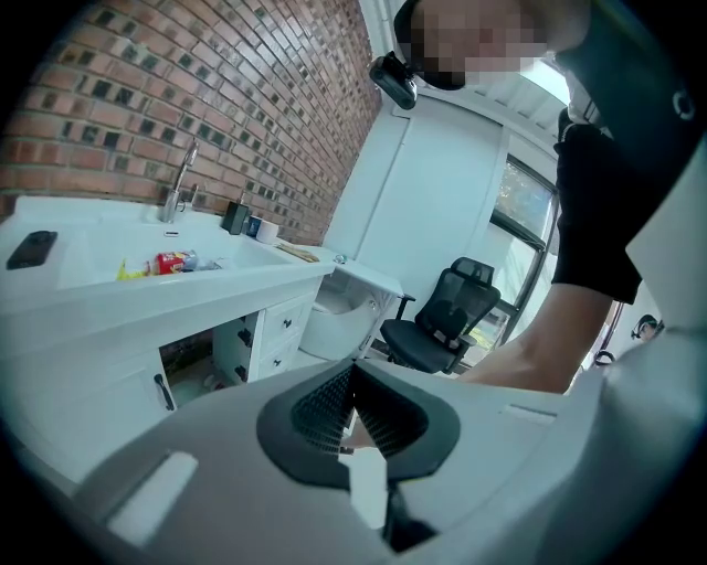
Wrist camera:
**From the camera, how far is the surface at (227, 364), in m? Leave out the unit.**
0.538

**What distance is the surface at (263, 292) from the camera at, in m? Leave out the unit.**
0.409

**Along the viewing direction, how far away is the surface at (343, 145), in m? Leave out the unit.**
1.151

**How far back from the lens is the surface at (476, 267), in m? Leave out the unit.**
1.126

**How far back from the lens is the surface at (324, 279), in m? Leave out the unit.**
1.623

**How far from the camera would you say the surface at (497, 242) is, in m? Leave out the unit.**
1.482

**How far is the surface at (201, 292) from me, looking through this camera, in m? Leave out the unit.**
0.203

